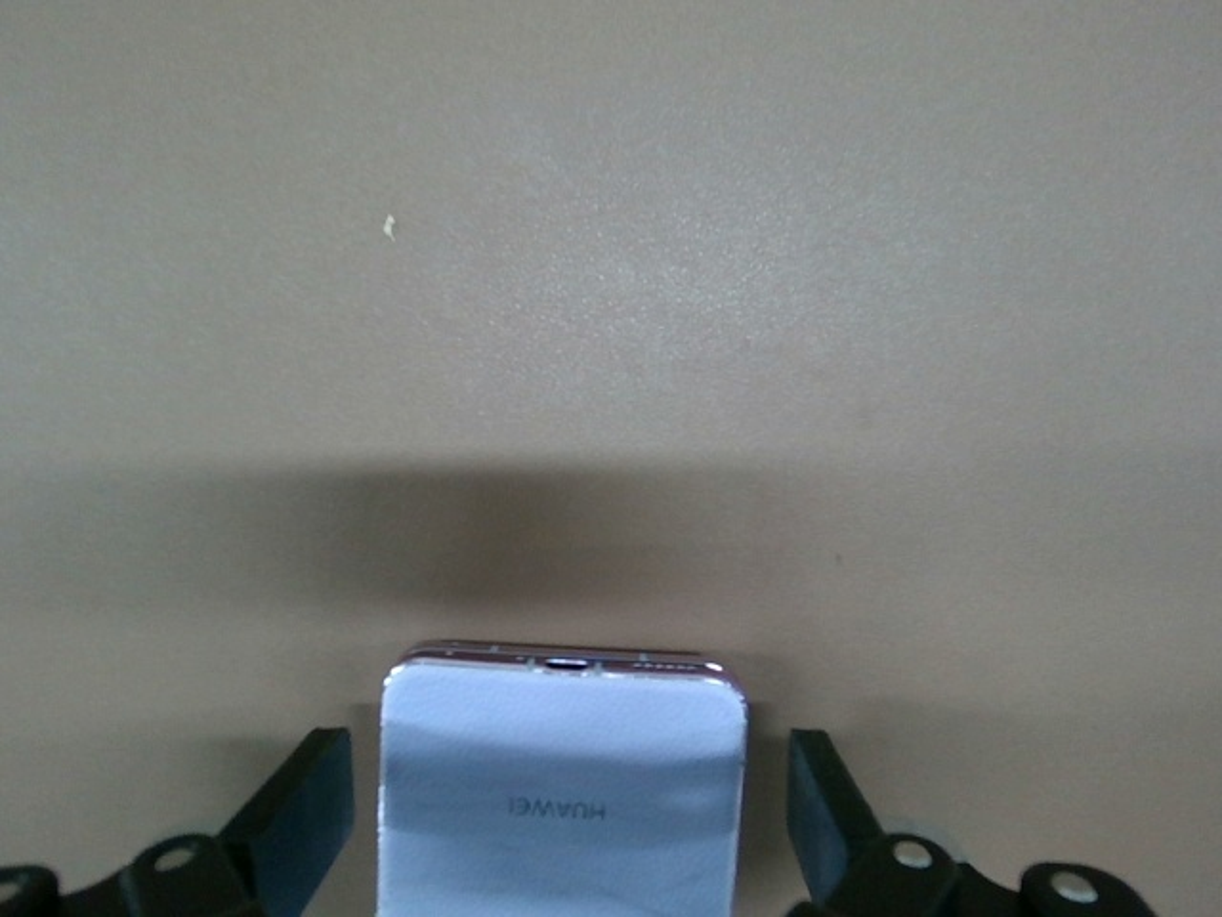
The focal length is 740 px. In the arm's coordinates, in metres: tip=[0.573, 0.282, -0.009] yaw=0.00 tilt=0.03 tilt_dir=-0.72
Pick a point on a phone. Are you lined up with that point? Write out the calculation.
Phone: pixel (562, 778)
Spot straight below the gripper: (570, 746)
Gap right in the image: about -0.001 m
Gap up in the image: about 0.001 m
Image right, in the arm's axes = (cos(yaw), sin(yaw)) = (cos(0.00), sin(0.00)) = (1.000, 0.000)
Image up, in the arm's axes = (-sin(yaw), cos(yaw)) = (0.000, 1.000)
Move = gap right * image right + gap up * image up = -0.001 * (1.000, 0.000) + 0.001 * (0.000, 1.000) = (-0.001, 0.001) m
Goal = tip + move = (0.573, 0.282) + (-0.001, 0.001) = (0.572, 0.283) m
Distance to move = sqrt((-0.001)^2 + 0.001^2) = 0.001 m
Lined up (within 0.02 m)? 0.001 < 0.02, so yes
